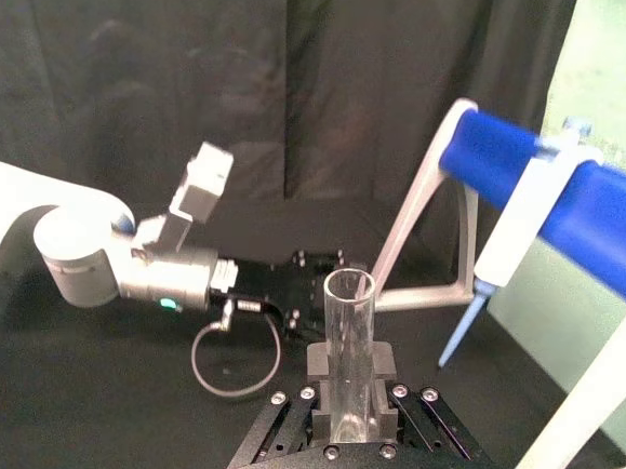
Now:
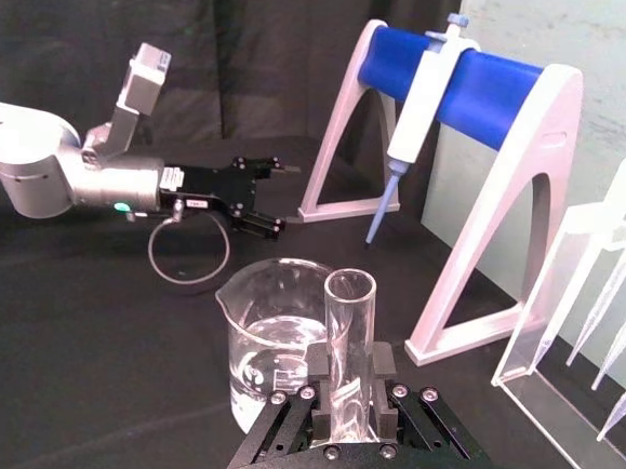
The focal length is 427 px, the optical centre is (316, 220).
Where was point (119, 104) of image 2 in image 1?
[172, 208]
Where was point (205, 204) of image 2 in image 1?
[258, 307]
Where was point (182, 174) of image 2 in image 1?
[235, 270]
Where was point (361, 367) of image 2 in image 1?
moved
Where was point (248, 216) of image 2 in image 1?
[304, 328]
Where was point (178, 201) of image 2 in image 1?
[229, 303]
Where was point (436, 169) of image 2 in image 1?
hidden
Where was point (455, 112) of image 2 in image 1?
[564, 233]
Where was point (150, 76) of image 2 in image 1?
[208, 186]
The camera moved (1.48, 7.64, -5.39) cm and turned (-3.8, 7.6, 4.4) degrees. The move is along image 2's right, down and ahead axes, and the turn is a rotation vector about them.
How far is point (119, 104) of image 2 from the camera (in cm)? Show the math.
Match in image 1: (172, 208)
Lens distortion: small
Without the rotation = (172, 208) rotated by (3.8, -7.6, -4.4) degrees = (103, 192)
Shift in y = 192 − 104 = 88 px
Pixels from centre = 192 − 220 = -28 px
Depth = (focal length × move down − pixels from centre × move ahead) ÷ shift = (427 × 7.64 − (-28) × (-5.39)) ÷ 88 = (3262.28 − 150.92) ÷ 88 = 3111.36 ÷ 88 = 35.4 cm
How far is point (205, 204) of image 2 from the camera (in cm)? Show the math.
Match in image 1: (258, 307)
Lens distortion: small
Without the rotation = (258, 307) rotated by (3.8, -7.6, -4.4) degrees = (206, 286)
Shift in y = 286 − 204 = 82 px
Pixels from centre = 286 − 220 = 66 px
Depth = (focal length × move down − pixels from centre × move ahead) ÷ shift = (427 × 7.64 − 66 × (-5.39)) ÷ 82 = (3262.28 − (-355.74)) ÷ 82 = 3618.02 ÷ 82 = 44.1 cm
